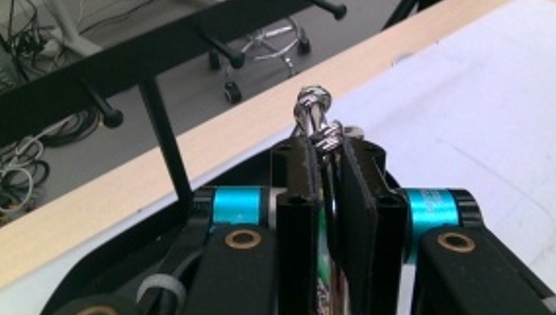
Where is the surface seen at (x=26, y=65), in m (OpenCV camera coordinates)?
(-1.018, -0.373, 1.719)

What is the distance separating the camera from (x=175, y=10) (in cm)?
198.9

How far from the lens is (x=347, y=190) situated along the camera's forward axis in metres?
0.10

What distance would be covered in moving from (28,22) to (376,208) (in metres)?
2.34

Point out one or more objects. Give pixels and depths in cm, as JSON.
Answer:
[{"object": "hook rail", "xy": [112, 89], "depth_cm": 21.9}]

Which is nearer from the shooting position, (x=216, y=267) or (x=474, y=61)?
(x=216, y=267)

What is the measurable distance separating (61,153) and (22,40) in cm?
73.3

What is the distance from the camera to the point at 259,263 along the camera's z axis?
0.213 feet

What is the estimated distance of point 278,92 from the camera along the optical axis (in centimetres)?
51.1

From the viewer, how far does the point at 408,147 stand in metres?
0.41

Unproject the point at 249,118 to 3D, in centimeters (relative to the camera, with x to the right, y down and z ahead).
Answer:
(-3.2, -4.5, 48.4)

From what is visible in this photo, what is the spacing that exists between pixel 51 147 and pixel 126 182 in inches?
45.69

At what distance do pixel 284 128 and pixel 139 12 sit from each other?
5.902ft

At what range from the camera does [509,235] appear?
1.109 ft

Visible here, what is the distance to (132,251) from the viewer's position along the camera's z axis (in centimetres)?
34.4

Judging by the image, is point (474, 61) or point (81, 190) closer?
point (81, 190)

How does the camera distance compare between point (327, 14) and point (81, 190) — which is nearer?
point (81, 190)

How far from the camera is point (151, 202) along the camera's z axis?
16.07 inches
